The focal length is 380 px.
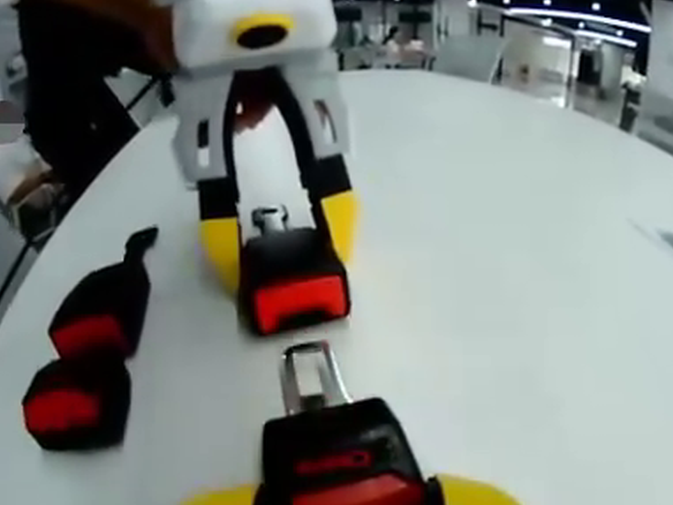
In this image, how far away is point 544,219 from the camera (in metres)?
0.28

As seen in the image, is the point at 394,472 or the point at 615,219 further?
the point at 615,219

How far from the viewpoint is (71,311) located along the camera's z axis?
16.0cm

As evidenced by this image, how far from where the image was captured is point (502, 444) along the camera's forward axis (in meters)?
0.12

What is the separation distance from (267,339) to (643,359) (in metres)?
0.21

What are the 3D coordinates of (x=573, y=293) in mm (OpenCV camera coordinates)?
(148, 20, 200)

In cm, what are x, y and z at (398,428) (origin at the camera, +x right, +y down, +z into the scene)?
(2.0, 5.5, 10.8)

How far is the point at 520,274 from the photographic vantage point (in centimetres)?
21.8

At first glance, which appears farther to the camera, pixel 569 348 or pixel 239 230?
pixel 239 230

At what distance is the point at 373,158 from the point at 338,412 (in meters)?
0.34

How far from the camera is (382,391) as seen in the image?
0.493 feet

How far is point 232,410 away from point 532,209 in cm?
28.9

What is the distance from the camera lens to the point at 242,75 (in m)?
0.19

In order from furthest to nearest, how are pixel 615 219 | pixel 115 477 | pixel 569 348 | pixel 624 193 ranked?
pixel 624 193, pixel 615 219, pixel 569 348, pixel 115 477

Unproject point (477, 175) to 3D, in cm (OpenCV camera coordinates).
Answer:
(14.4, -8.4, 36.3)

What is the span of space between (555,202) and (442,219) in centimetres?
13.5

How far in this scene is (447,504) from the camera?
0.08 meters

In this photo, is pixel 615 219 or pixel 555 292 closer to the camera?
pixel 555 292

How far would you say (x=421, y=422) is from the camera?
0.444 feet

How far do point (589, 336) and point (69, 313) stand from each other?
0.925 feet

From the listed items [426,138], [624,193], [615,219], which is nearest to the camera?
[615,219]

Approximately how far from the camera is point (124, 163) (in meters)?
0.54

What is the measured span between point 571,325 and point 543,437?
7.9 cm
